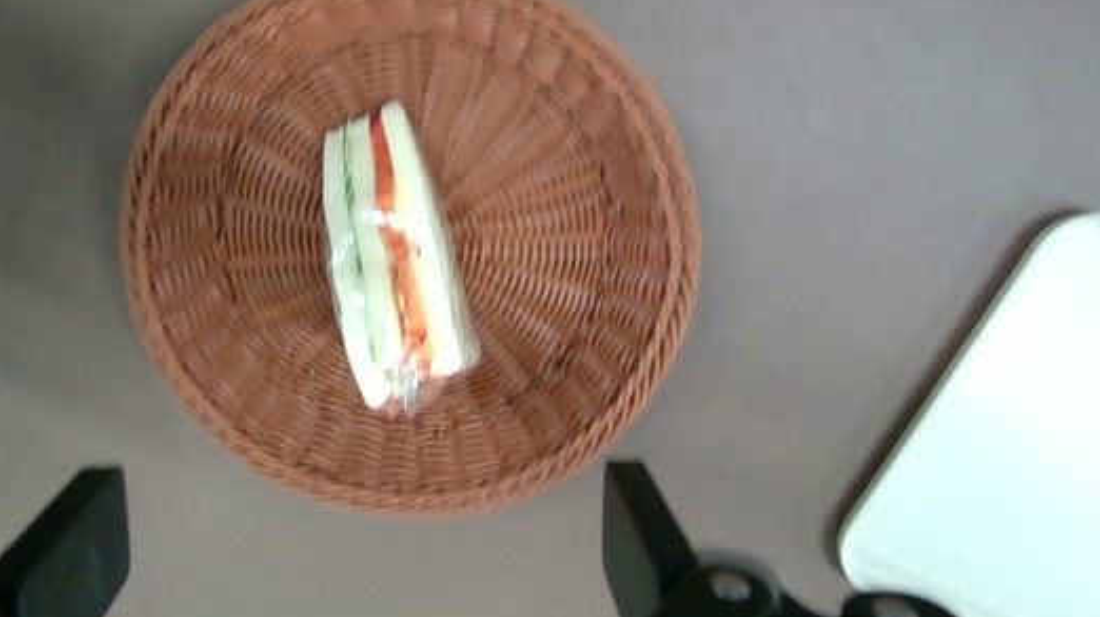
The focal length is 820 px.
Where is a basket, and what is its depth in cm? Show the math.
Pixel: (213, 321)
Opposite edges: (123, 239), (698, 239)
Size in pixels = 698 − 123 = 575 px
Actual size ≈ 30.0 cm
Depth = focal length × actual size / size in pixels = 820 × 30.0 / 575 = 42.8 cm
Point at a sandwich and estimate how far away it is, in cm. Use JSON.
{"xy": [397, 253], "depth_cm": 38.0}
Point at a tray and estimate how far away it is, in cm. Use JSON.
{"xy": [1035, 489], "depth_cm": 49.5}
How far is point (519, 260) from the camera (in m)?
0.46
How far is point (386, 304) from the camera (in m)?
0.37
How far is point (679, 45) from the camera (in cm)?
44.3
